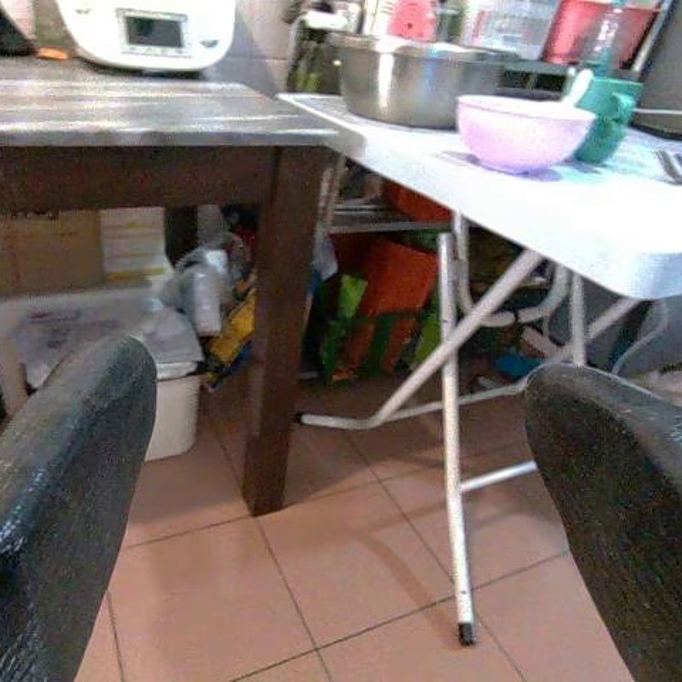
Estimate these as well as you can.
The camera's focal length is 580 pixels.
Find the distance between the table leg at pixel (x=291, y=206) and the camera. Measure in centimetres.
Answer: About 77 centimetres
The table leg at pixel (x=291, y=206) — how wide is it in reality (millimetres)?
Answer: About 72 millimetres
